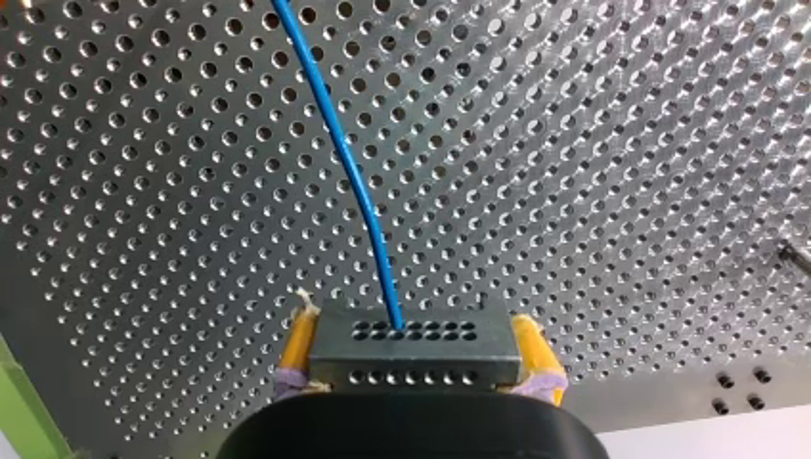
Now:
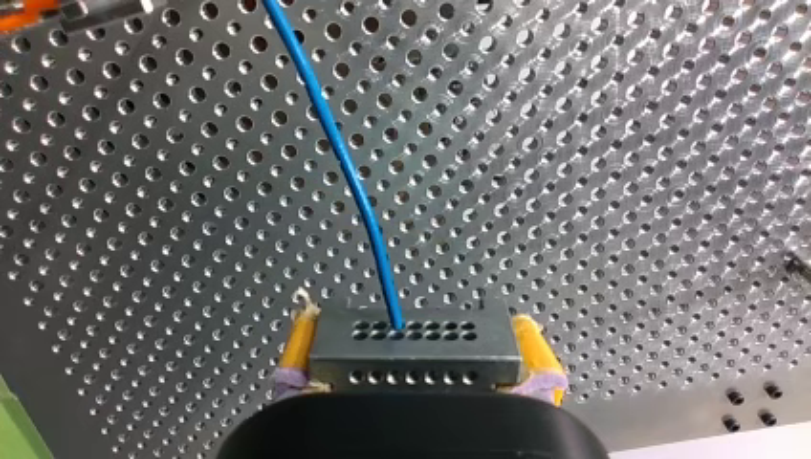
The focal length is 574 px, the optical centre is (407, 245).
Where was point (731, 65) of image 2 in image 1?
[733, 54]
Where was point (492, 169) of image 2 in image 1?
[496, 151]
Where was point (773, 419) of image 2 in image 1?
[761, 404]
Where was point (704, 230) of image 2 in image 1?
[701, 216]
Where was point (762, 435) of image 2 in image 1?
[751, 418]
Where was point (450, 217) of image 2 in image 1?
[454, 197]
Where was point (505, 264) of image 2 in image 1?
[506, 245]
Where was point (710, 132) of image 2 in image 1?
[711, 120]
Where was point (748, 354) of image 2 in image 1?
[740, 339]
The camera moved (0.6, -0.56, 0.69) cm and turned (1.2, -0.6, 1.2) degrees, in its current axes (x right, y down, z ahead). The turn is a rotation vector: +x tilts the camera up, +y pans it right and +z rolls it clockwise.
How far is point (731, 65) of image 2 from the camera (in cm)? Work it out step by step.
Same point in image 1: (733, 54)
Lens distortion: small
Without the rotation = (733, 54) rotated by (-1.2, 0.6, -1.2) degrees = (735, 59)
Parallax in y = 59 − 65 = -6 px, too small to triangulate
Estimated depth ≈ 32.4 cm
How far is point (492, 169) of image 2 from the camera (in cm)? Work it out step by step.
Same point in image 1: (496, 151)
Lens distortion: small
Without the rotation = (496, 151) rotated by (-1.2, 0.6, -1.2) degrees = (500, 161)
Parallax in x = 500 − 492 = 8 px, too small to triangulate
Estimated depth ≈ 34.7 cm
